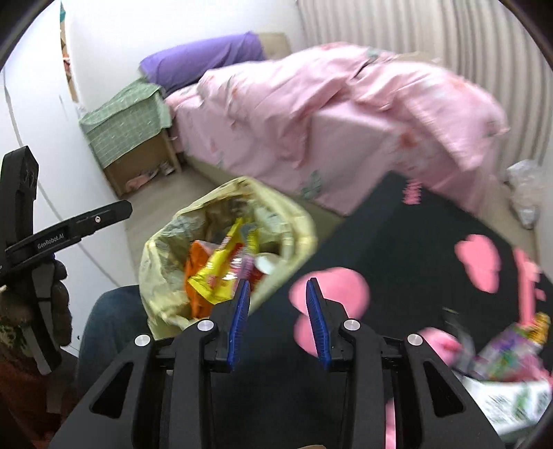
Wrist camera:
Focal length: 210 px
the surface at (330, 315) z-depth ... 3 inches.
nearer item, the surface at (336, 326) vs the surface at (147, 137) ... The surface at (336, 326).
the surface at (407, 197) → the surface at (330, 315) length ... 10 inches.
